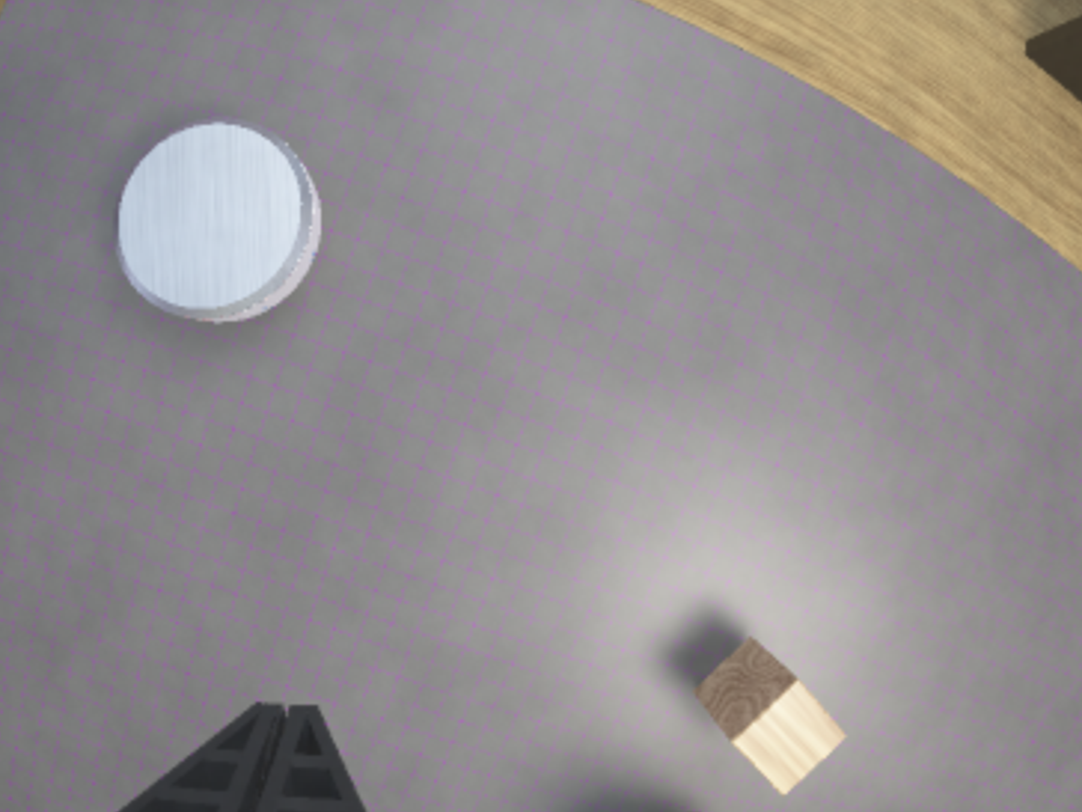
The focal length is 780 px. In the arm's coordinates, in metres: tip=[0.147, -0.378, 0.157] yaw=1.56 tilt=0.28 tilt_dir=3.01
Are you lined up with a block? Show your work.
Block: pixel (768, 715)
Spot straight below the gripper: (384, 469)
Error right in the image: about 0.167 m
Error up in the image: about -0.095 m
Image right, in the arm's axes = (cos(yaw), sin(yaw)) = (cos(1.56), sin(1.56)) = (0.011, 1.000)
Image up, in the arm's axes = (-sin(yaw), cos(yaw)) = (-1.000, 0.011)
Move = error right * image right + error up * image up = 0.167 * (0.011, 1.000) + (-0.095) * (-1.000, 0.011) = (0.097, 0.166) m
Target = tip + move = (0.147, -0.378) + (0.097, 0.166) = (0.244, -0.212) m
Length of the move = sqrt(0.097^2 + 0.166^2) = 0.192 m
Lined up (within 0.02 m)? 0.192 >= 0.02, so no
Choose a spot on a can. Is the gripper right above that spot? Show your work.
Can: pixel (218, 221)
Spot straight below the gripper: (384, 469)
Error right in the image: about -0.066 m
Error up in the image: about 0.104 m
Image right, in the arm's axes = (cos(yaw), sin(yaw)) = (cos(1.56), sin(1.56)) = (0.011, 1.000)
Image up, in the arm's axes = (-sin(yaw), cos(yaw)) = (-1.000, 0.011)
Move = error right * image right + error up * image up = -0.066 * (0.011, 1.000) + 0.104 * (-1.000, 0.011) = (-0.105, -0.065) m
Target = tip + move = (0.147, -0.378) + (-0.105, -0.065) = (0.042, -0.443) m
Length of the move = sqrt((-0.105)^2 + (-0.065)^2) = 0.123 m
Lined up (within 0.02 m)? 0.123 >= 0.02, so no
